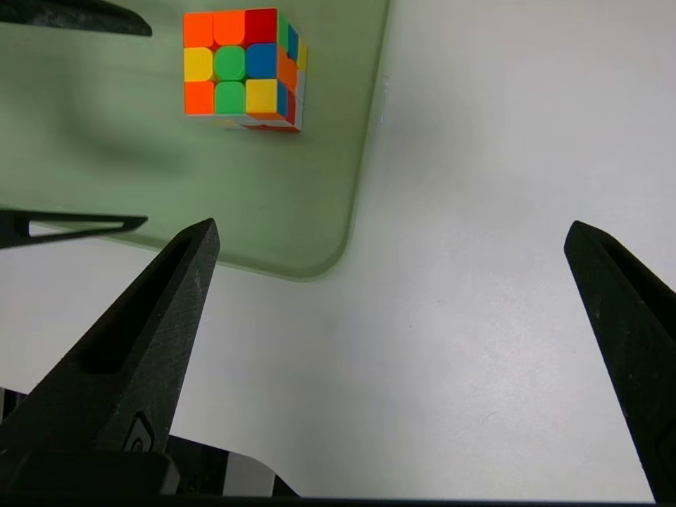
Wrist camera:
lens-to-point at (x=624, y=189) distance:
11in
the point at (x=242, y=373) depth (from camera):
13in
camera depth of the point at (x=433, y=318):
12in
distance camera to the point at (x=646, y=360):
3in
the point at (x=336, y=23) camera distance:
12in
